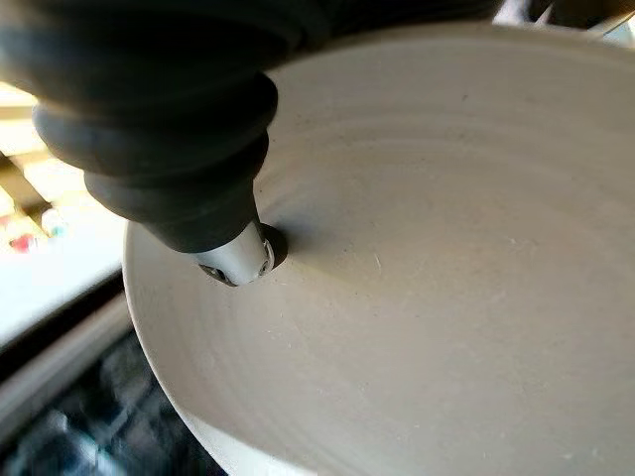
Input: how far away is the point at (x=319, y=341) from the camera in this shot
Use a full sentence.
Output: The point at (x=319, y=341) sits 15.4 cm from the camera.
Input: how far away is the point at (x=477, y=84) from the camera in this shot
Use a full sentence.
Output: The point at (x=477, y=84) sits 10.4 cm from the camera.
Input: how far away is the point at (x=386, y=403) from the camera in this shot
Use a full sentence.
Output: The point at (x=386, y=403) sits 15.2 cm from the camera.
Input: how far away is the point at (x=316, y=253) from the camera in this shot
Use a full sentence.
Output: The point at (x=316, y=253) sits 13.6 cm from the camera.
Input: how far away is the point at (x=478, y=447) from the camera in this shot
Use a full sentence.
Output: The point at (x=478, y=447) sits 14.7 cm from the camera.
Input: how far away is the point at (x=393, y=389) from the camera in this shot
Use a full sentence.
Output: The point at (x=393, y=389) sits 15.0 cm from the camera.
